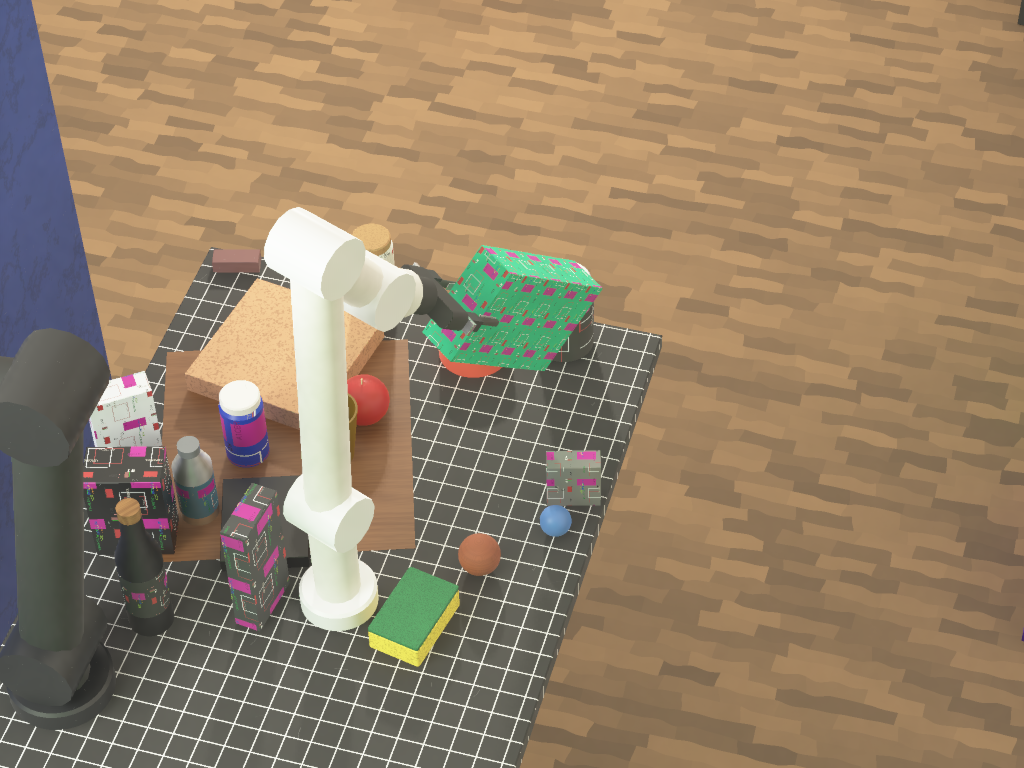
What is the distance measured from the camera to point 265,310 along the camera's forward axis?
11.512ft

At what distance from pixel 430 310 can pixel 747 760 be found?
3.632 feet

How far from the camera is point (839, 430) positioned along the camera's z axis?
13.823ft

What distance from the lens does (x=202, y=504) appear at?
10.687ft

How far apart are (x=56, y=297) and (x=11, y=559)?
1.348ft

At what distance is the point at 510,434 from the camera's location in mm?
3388

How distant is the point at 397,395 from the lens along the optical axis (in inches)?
135.46

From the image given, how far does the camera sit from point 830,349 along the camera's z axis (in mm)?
4342

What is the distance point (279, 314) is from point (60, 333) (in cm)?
86.2

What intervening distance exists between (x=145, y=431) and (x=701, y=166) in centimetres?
171.2

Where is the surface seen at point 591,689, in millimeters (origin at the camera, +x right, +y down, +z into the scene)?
(127, 488, 3857)

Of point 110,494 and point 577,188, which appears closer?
point 110,494

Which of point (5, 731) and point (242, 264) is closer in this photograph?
point (5, 731)

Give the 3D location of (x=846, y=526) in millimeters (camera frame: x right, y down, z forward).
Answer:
(564, 240, 4070)

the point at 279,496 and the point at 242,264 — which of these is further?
the point at 242,264

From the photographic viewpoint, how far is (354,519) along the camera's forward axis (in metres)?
3.030

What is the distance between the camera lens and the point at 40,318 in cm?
364.6

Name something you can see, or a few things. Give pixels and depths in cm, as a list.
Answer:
- box (520, 306): 313.7 cm
